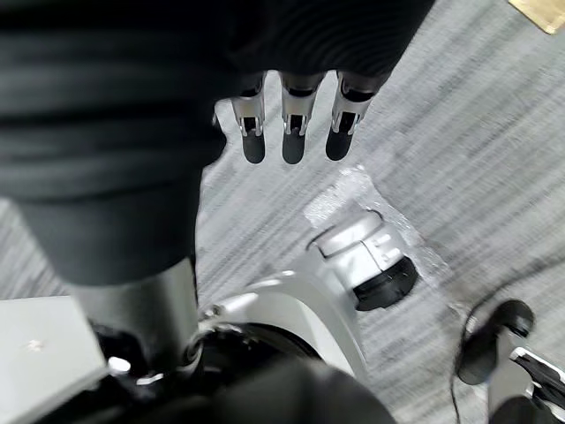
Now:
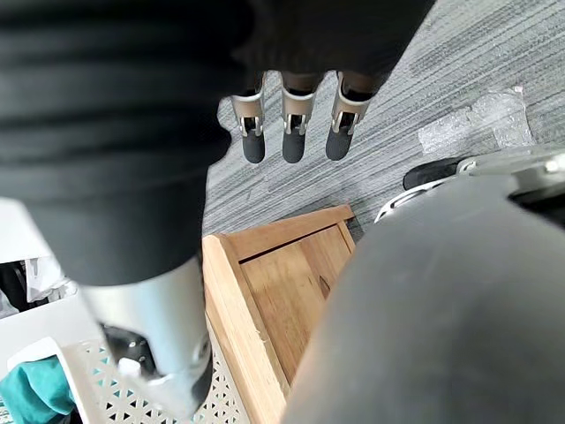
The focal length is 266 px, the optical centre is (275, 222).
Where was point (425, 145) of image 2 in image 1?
[313, 221]
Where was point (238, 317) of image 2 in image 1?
out of view
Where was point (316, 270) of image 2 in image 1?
hidden
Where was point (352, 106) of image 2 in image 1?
on the gripper
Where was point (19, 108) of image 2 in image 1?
on the gripper
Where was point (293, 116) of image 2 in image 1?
on the gripper
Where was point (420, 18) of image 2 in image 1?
on the gripper
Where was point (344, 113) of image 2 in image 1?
on the gripper
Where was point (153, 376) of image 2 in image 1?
on the gripper
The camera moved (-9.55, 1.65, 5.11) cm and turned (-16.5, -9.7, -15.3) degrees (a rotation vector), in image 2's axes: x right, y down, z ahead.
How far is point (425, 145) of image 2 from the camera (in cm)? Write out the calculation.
Match in image 1: (313, 221)
Lens distortion: small
Without the rotation = (313, 221) rotated by (16.5, 9.7, 15.3) degrees = (372, 159)
Disparity in x = 372 - 425 = -53 px
Pixels from centre = 372 - 275 = 97 px
Depth = (focal length × move right - pixels from centre × move ahead) / disparity = (266 × (-9.55) - 97 × 5.11) / (-53) = (-2540.3 - 495.67) / (-53) = -3035.97 / (-53) = 57.3 cm
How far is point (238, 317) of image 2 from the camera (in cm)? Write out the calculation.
Match in image 1: out of view, so can't triangulate
Estimated depth ≈ 29.7 cm
